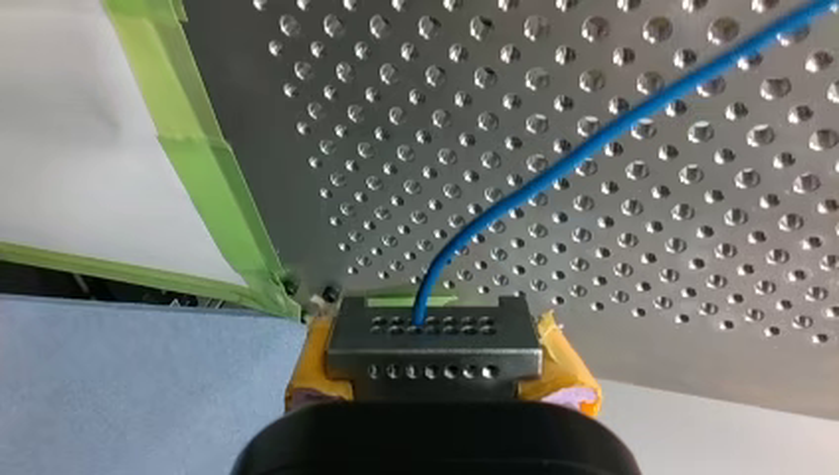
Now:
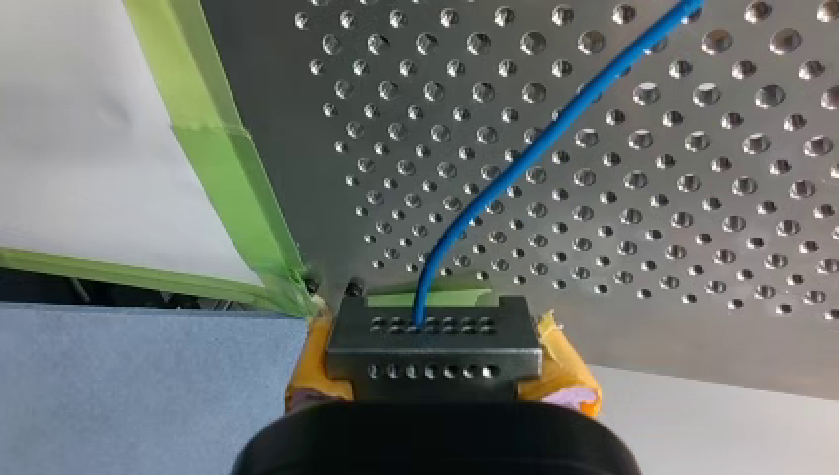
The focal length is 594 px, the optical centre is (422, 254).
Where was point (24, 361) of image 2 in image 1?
[21, 351]
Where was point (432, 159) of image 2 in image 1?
[398, 176]
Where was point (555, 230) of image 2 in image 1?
[514, 245]
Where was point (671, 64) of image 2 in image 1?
[611, 100]
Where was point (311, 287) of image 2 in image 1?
[290, 290]
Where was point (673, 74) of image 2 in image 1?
[613, 109]
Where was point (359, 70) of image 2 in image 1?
[329, 94]
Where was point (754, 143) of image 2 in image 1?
[691, 173]
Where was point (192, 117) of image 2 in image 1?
[177, 130]
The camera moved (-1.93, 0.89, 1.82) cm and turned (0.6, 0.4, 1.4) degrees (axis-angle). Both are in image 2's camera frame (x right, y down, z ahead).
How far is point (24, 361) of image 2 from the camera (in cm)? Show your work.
Match in image 1: (21, 351)
Lens distortion: small
With the camera's turn undone = (21, 351) rotated by (-0.6, -0.4, -1.4) degrees = (17, 368)
Shift in x = 17 - 24 = -7 px, too small to triangulate
Depth ≈ 48.6 cm
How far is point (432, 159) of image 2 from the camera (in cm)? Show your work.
Match in image 1: (398, 176)
Lens distortion: small
With the camera's turn undone = (398, 176) rotated by (-0.6, -0.4, -1.4) degrees = (392, 183)
Shift in x = 392 - 432 = -40 px
Pixels from centre = 392 - 422 = -30 px
Depth = (focal length * move right - pixels from centre * move ahead) / shift = (594 * (-1.93) - (-30) * 1.82) / (-40) = (-1146.42 - (-54.6)) / (-40) = -1091.82 / (-40) = 27.3 cm
